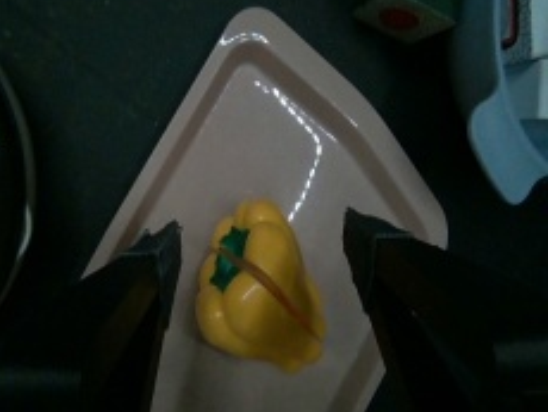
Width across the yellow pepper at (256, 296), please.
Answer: Just about 5.0 cm.
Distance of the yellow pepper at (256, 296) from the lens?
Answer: The camera is 15.8 cm from the yellow pepper at (256, 296).
